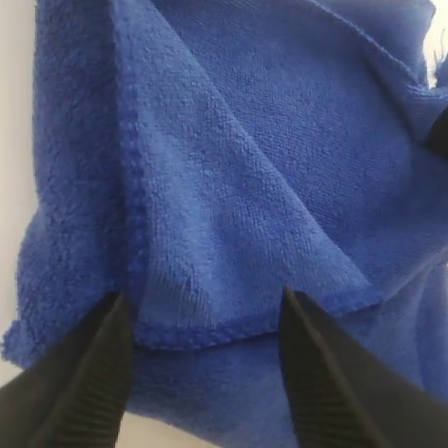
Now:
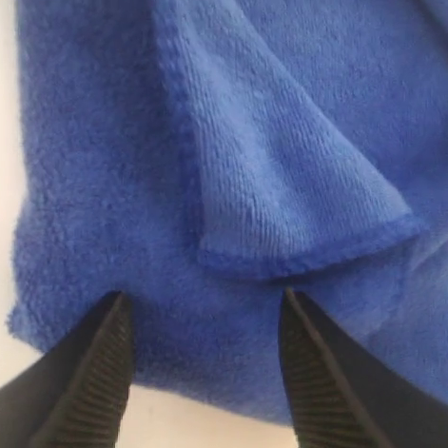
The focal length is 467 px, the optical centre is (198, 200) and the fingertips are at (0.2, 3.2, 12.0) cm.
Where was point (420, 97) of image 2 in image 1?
[381, 159]
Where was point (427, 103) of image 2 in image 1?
[387, 164]
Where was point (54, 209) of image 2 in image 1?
[59, 230]
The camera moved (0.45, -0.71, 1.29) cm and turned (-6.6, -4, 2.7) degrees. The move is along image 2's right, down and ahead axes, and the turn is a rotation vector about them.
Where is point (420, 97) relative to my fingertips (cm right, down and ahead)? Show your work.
Same point in image 1: (381, 159)
Lens distortion: small
Without the rotation = (381, 159) rotated by (6.6, 4, -2.7) degrees = (420, 92)
Parallax in y = 92 - 97 = -5 px, too small to triangulate
Estimated depth ≈ 17.3 cm
Right of the camera = (x - centre x) × depth / focal length = (420 - 198) × 17.3 / 467 = 8.2 cm
Down from the camera = (y - centre y) × depth / focal length = (97 - 200) × 17.3 / 467 = -3.8 cm
From the fingertips = (right, down, depth) - fingertips = (8.2, -3.8, 17.3) - (0.2, 3.2, 12.0) = (8.0, -7.0, 5.3) cm
If I closed now, would that point be between the fingertips? no
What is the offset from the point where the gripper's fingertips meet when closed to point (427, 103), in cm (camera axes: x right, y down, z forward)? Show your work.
Same point in image 1: (387, 164)
Lens distortion: small, but there's too little parallax to triangulate reliably
Estimated depth ≈ 17.4 cm
Right of the camera = (x - centre x) × depth / focal length = (427 - 198) × 17.4 / 467 = 8.5 cm
Down from the camera = (y - centre y) × depth / focal length = (103 - 200) × 17.4 / 467 = -3.6 cm
From the fingertips = (right, down, depth) - fingertips = (8.5, -3.6, 17.4) - (0.2, 3.2, 12.0) = (8.3, -6.8, 5.4) cm
If I closed now, would that point be between the fingertips? no
